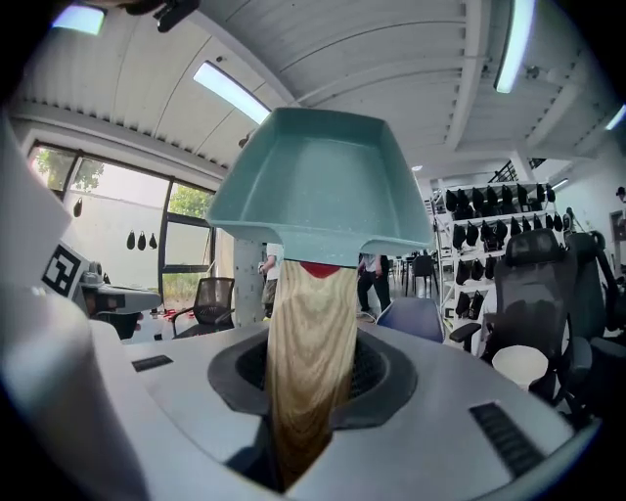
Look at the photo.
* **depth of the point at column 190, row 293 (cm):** 202
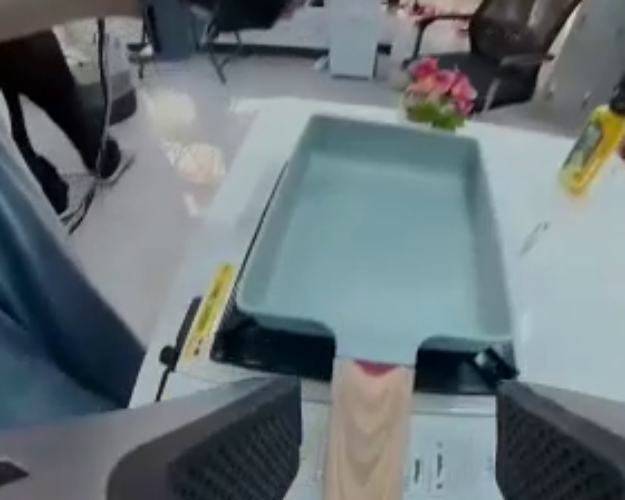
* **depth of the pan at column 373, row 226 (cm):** 26
